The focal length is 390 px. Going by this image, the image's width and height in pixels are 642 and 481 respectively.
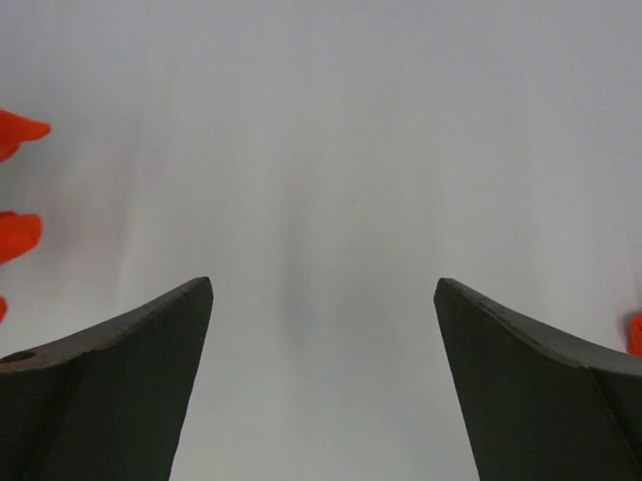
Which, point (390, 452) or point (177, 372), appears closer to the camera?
point (177, 372)

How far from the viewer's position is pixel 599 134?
455 mm

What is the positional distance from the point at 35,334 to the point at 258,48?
0.415 m

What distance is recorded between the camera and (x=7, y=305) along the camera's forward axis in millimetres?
418

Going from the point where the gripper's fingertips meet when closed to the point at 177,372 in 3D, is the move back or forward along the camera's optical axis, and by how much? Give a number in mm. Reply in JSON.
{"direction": "back", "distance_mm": 33}

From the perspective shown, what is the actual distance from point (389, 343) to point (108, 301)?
11.85 inches

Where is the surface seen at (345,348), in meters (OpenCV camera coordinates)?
(0.020, 0.108, 0.402)

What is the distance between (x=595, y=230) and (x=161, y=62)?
0.550m

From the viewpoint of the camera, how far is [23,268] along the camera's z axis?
0.427 metres

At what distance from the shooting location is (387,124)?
1.511 ft

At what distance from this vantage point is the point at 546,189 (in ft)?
1.441

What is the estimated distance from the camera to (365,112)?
1.525 ft

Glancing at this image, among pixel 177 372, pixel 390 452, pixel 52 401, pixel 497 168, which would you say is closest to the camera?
pixel 52 401

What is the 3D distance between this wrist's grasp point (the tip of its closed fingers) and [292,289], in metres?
0.272

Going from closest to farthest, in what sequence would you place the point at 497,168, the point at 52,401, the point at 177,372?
the point at 52,401 → the point at 177,372 → the point at 497,168

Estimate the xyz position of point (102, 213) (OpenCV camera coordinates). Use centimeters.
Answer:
(-25.2, -3.3, 44.0)

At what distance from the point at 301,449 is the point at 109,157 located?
387mm

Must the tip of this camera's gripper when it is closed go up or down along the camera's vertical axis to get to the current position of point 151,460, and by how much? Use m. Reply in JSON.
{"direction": "down", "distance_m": 0.040}

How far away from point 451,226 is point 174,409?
370mm

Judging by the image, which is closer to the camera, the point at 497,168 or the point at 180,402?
the point at 180,402

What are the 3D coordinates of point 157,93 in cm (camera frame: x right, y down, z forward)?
(-20.5, -18.3, 47.6)

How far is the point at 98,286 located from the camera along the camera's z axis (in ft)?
1.381

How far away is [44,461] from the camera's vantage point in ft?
0.220

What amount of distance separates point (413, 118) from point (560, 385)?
0.431 m

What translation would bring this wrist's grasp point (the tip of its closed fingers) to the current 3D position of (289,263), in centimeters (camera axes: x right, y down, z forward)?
(-3.8, 0.4, 27.4)

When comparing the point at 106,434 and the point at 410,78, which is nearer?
the point at 106,434

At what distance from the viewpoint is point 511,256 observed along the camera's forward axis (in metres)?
0.422
